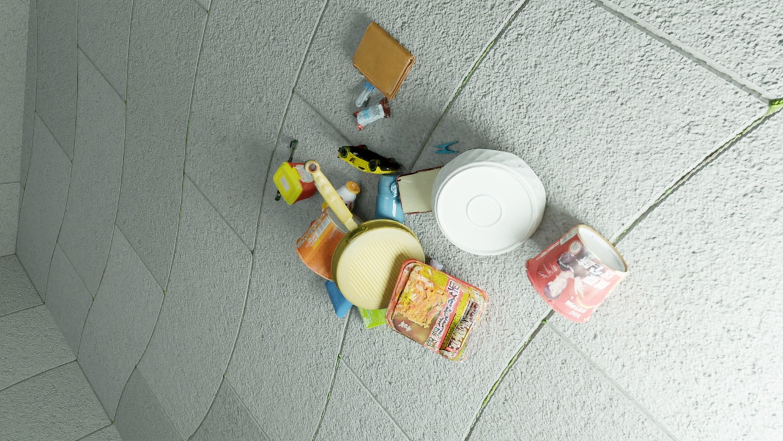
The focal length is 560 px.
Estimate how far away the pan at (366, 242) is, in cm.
114.2
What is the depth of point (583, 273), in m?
0.860
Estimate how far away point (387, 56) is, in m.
1.144
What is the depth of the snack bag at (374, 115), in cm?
120.8
